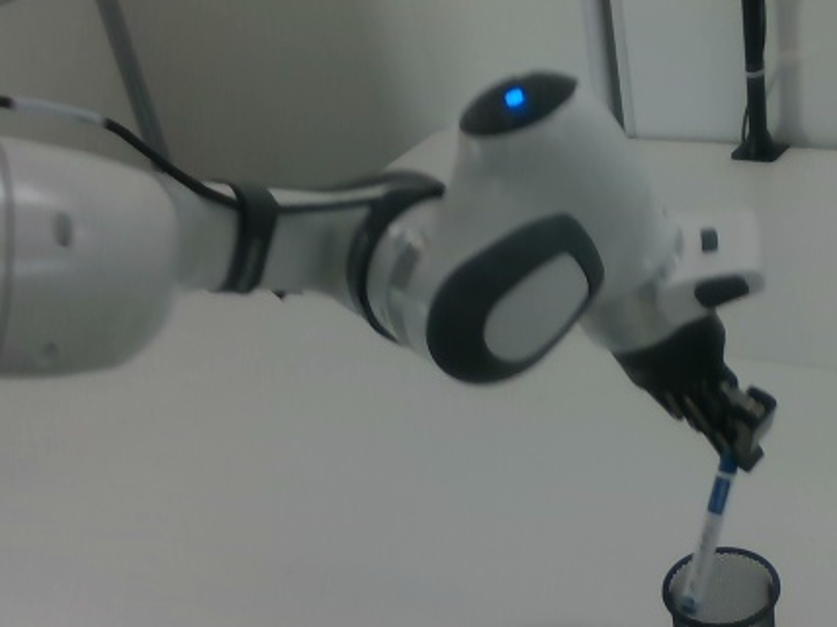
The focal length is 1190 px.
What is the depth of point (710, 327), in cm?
78.0
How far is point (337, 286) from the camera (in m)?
0.726
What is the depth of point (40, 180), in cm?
50.3
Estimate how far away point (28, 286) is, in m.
0.495
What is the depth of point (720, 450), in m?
0.895
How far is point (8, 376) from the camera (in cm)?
52.6
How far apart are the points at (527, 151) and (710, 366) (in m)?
0.216
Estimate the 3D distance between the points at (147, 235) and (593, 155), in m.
0.246
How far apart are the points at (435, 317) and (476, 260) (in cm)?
3.8
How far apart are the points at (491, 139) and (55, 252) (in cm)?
23.7
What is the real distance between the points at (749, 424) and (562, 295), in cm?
19.3
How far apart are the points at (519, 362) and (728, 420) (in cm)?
22.5
